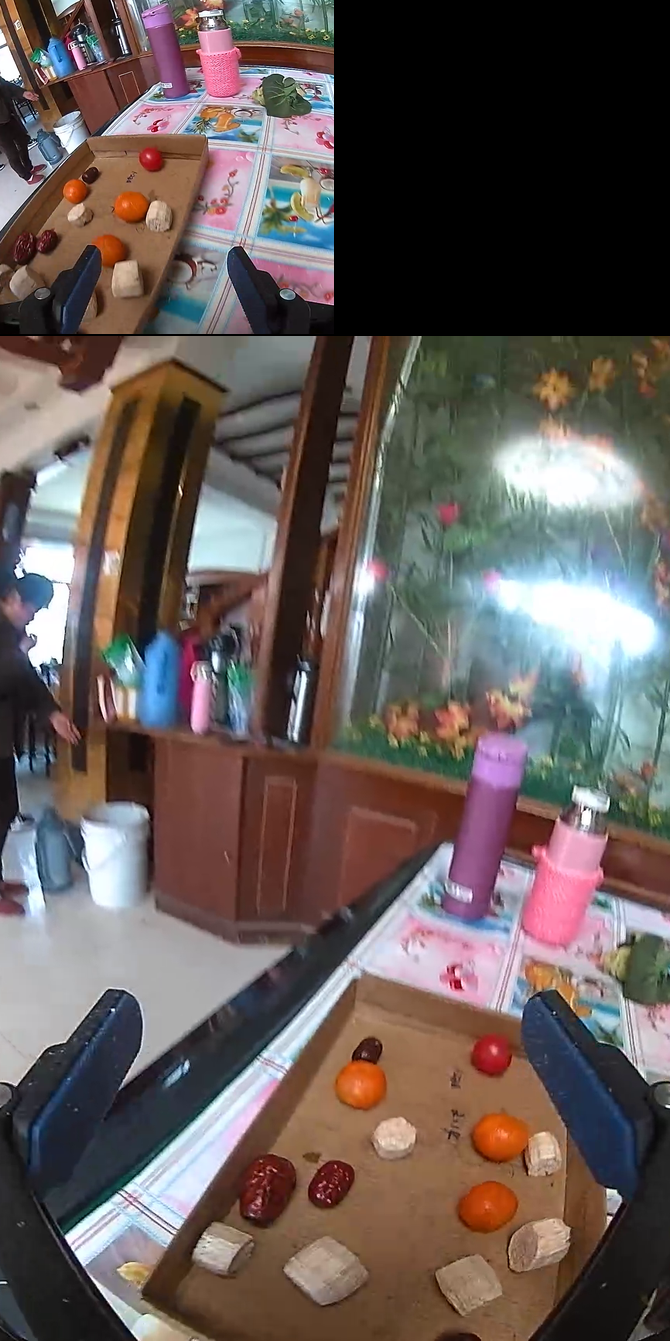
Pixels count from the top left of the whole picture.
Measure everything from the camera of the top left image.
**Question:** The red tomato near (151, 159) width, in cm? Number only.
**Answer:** 3

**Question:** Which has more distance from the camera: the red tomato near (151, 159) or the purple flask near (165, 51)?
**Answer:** purple flask

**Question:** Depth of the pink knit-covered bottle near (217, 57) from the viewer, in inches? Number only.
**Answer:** 14

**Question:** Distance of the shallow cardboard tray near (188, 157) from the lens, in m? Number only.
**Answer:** 0.29

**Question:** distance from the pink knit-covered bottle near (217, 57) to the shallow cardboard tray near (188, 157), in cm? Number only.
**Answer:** 23

